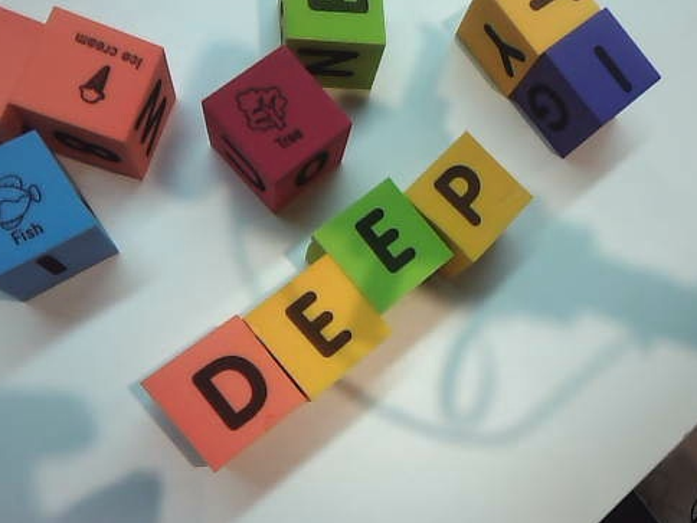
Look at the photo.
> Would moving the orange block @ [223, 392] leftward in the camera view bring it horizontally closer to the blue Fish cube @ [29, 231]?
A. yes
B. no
A
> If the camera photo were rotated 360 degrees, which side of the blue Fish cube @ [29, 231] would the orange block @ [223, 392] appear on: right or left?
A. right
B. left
A
